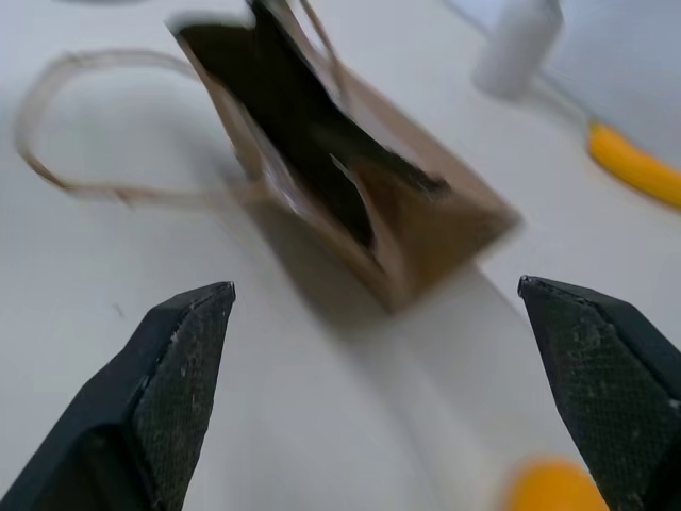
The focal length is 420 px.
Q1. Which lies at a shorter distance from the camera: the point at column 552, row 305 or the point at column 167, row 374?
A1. The point at column 167, row 374

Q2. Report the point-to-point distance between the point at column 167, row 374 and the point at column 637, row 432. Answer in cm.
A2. 7.4 centimeters

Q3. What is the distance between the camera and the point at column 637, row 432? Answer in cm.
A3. 6.4 centimeters

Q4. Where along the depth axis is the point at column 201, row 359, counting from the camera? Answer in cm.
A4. 8.1 centimeters

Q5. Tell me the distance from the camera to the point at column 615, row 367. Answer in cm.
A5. 6.9 centimeters

